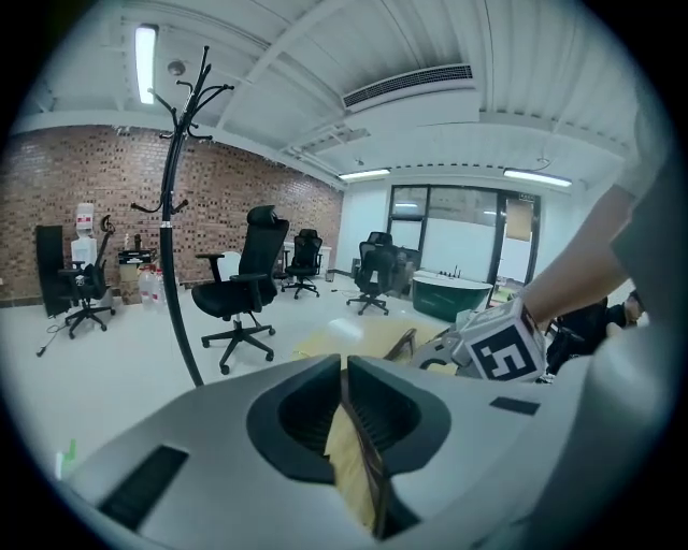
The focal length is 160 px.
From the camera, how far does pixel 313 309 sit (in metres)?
3.638

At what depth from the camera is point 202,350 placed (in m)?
1.640

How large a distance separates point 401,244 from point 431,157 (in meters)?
3.345

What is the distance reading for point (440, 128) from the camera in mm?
2793

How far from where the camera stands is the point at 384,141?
12.651 feet

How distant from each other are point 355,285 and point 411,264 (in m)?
2.166

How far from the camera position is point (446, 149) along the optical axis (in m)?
3.563

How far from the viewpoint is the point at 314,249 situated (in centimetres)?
466.2

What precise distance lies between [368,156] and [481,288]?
203.33 inches

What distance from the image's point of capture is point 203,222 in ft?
11.038

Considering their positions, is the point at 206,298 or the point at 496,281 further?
the point at 496,281

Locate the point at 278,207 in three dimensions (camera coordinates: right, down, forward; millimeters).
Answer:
(-2187, -2038, 5031)

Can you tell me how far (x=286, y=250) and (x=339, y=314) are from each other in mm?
2689

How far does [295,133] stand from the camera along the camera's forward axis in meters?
3.781

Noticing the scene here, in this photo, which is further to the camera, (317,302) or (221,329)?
(317,302)

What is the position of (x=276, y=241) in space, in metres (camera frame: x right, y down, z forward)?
(-0.829, -0.342, 1.893)

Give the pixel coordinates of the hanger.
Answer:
(363, 458)

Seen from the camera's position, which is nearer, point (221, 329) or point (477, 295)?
point (221, 329)
